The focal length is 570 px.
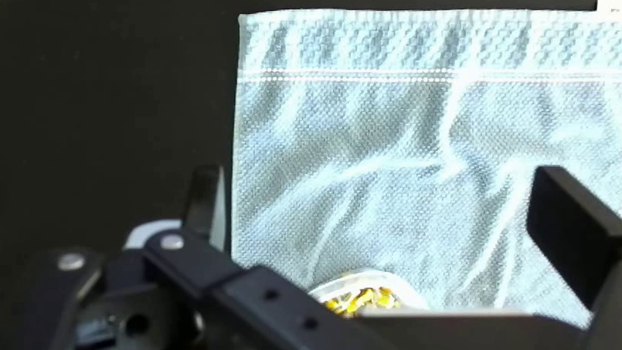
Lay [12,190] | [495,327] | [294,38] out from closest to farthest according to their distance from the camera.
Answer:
[495,327]
[294,38]
[12,190]

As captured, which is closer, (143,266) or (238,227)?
(143,266)

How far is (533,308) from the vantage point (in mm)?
660

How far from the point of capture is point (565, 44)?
54.8 centimetres

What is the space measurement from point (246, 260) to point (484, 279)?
0.260 m

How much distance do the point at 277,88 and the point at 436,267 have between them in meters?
0.264

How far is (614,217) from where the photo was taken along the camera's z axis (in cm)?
13.4

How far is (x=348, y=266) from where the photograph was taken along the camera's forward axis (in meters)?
0.622

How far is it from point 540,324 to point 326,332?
0.038 meters

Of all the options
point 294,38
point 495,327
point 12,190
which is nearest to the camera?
point 495,327

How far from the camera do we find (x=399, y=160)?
1.883 ft

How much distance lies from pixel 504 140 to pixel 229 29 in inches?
11.47

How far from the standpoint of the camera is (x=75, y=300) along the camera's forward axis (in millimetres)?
96

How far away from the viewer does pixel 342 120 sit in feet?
1.822

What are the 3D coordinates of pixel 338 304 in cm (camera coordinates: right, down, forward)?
(2.7, 13.4, 60.1)

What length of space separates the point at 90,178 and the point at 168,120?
10.2 cm

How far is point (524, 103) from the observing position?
0.564 metres

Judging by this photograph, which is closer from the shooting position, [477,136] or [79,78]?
[79,78]

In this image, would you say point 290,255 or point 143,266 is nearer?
point 143,266

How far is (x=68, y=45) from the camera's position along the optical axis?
0.509m

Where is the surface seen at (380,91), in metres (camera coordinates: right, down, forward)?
(0.066, -0.081, 0.547)

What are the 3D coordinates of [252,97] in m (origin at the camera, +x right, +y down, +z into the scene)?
(-0.057, -0.075, 0.540)
